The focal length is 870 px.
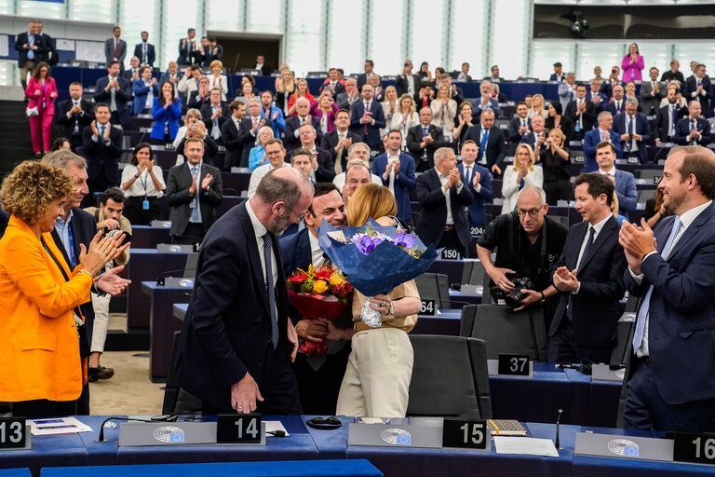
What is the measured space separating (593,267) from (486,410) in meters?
1.18

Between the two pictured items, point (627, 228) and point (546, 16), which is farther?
point (546, 16)

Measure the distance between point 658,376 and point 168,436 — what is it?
1.65 meters

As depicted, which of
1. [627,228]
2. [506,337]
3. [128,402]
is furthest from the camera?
[128,402]

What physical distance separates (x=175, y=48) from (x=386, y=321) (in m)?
20.3

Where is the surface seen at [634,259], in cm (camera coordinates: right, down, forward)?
(99, 7, 309)

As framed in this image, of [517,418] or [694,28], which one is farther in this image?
[694,28]

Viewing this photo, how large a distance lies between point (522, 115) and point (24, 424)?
10.5 meters

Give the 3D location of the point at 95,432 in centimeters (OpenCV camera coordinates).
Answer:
(-80, 59, 264)

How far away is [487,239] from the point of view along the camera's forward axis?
474cm

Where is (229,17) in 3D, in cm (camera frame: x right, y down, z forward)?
(-332, -574, 2253)

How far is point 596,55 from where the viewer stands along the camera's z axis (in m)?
23.7

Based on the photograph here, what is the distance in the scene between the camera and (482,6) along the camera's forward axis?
75.3 ft

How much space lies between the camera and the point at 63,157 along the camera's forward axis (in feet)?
12.5

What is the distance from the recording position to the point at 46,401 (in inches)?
118

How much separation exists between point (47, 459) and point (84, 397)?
98cm

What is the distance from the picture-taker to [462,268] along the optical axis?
6.77 m

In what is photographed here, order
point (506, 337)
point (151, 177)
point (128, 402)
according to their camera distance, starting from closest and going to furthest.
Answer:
point (506, 337), point (128, 402), point (151, 177)

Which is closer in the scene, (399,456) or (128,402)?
(399,456)

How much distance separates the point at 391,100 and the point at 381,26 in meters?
11.6

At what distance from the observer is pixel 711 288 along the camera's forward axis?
114 inches

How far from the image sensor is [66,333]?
3035mm

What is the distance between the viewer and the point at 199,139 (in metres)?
8.02
